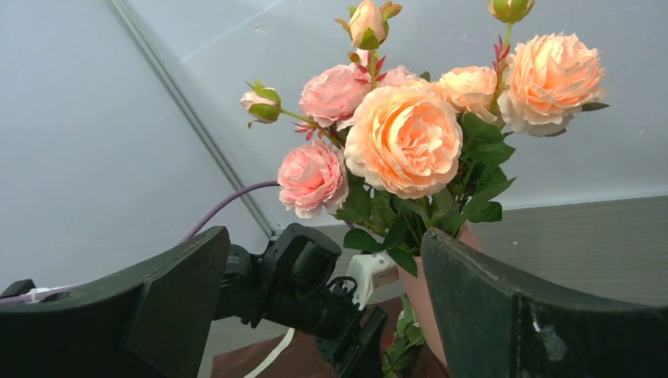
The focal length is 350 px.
Q1. Which one's further back, point (85, 256) or point (498, 24)? Reply in plain English.
A1. Point (85, 256) is further.

Q2. Which one's further back, point (648, 298) or point (252, 182)? Reply in plain English.
A2. Point (252, 182) is further.

Q3. Which one's further back, point (320, 116) or point (231, 330)? Reply in plain English.
A3. Point (231, 330) is further.

